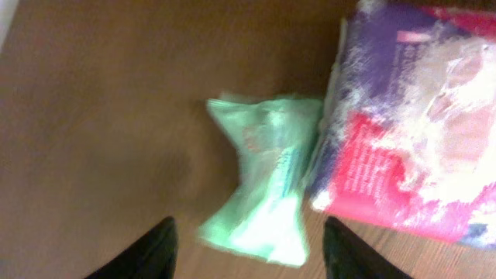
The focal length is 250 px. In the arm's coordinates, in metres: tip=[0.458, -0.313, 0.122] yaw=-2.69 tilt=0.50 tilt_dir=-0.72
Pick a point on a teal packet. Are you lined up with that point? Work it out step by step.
Teal packet: at (256, 228)
Where the gripper would land: (269, 193)
Offset right in the image ≈ -0.010 m
Offset up in the image ≈ -0.024 m
Image right, in the arm's axes = (cos(yaw), sin(yaw)) = (cos(-2.69), sin(-2.69)) = (-0.900, -0.436)
Image up, in the arm's axes = (-sin(yaw), cos(yaw)) = (0.436, -0.900)
Move = offset right × image right + offset up × image up = -0.010 × (-0.900, -0.436) + (-0.024) × (0.436, -0.900) = (-0.001, 0.026) m
Goal = tip + move = (0.458, -0.313) + (-0.001, 0.026) = (0.457, -0.287) m
Length of the move = √((-0.001)² + 0.026²) = 0.026 m
Lined up (within 0.02 m)? 0.026 ≥ 0.02, so no
